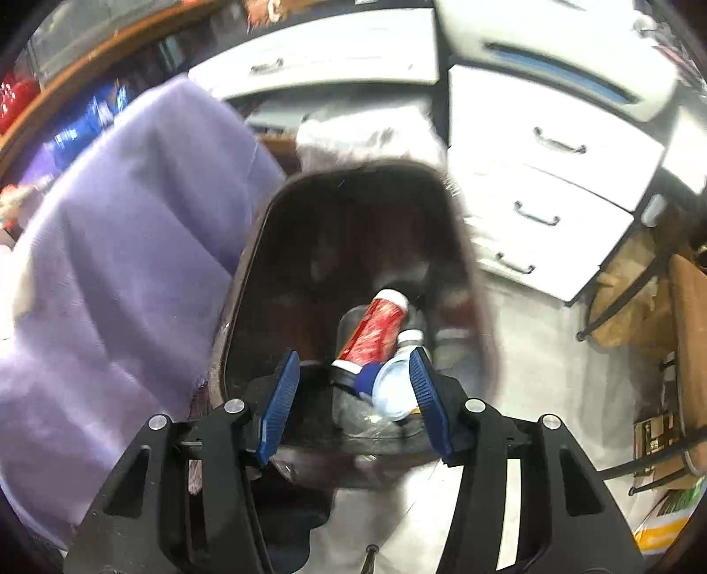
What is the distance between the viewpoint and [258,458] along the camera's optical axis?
0.201 ft

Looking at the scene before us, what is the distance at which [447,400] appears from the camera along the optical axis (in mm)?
81

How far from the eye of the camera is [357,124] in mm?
506

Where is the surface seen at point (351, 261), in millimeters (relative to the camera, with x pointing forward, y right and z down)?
(424, -3, -38)

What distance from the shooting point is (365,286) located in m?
0.479

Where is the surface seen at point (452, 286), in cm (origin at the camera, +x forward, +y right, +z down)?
(25.2, 9.6, 0.1)

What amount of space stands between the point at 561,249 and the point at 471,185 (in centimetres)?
26.9

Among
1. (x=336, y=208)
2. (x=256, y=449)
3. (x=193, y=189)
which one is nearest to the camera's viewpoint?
(x=256, y=449)

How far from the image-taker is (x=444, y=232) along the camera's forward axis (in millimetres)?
270

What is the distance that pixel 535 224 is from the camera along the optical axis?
494 mm

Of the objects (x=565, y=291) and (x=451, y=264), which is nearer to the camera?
(x=451, y=264)

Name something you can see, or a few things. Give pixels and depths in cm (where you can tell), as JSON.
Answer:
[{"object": "small white bottle", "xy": [408, 340], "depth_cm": 42.3}, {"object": "red tube-shaped can", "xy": [376, 331], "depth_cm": 42.2}, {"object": "white lid", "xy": [393, 389]}]

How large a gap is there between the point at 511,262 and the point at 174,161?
2.370ft

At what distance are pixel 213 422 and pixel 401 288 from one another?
0.417 metres

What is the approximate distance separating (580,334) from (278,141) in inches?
41.83

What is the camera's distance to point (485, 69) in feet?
0.991

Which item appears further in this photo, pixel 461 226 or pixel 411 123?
pixel 411 123

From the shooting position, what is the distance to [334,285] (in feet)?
1.485
